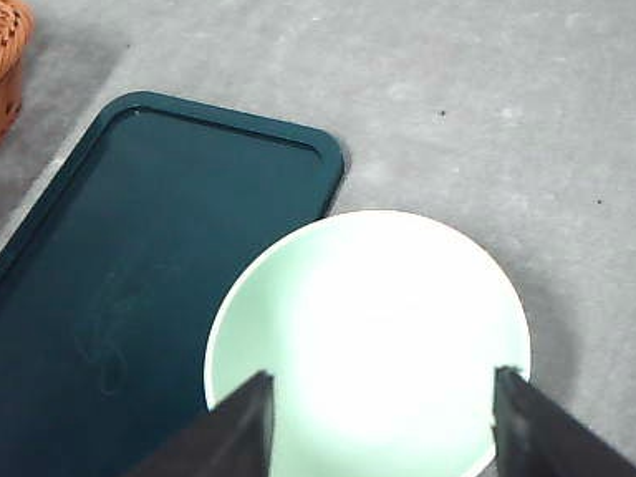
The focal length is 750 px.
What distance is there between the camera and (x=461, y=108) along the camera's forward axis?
1.452 feet

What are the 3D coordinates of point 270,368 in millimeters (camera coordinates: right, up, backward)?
(-22, -62, -360)

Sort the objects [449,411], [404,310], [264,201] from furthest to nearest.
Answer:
[264,201] → [404,310] → [449,411]

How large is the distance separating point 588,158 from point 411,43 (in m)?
0.14

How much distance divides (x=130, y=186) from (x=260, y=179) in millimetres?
78

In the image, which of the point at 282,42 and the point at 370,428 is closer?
the point at 370,428

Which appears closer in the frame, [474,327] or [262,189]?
[474,327]

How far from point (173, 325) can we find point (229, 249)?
0.166ft

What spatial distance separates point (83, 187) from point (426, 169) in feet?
0.66

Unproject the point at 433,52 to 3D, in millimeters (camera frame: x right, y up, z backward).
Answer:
(73, 119, -470)

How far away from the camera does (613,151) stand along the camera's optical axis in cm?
40.7

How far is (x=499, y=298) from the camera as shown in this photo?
33.4 cm

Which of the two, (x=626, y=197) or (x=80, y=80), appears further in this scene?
(x=80, y=80)

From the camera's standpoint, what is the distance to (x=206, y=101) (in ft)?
1.57

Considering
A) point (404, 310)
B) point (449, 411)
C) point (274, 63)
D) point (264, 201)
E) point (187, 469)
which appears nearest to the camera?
point (187, 469)

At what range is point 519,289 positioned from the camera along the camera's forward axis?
14.77 inches

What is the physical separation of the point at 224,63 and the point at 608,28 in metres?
0.25

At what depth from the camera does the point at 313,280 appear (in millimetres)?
370

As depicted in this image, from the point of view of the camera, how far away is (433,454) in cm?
32.8

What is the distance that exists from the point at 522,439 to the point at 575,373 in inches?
10.46

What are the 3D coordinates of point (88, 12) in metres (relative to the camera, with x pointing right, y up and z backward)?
(-0.163, 0.162, -0.547)

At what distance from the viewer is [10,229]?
1.480 feet

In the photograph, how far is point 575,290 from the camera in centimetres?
36.8
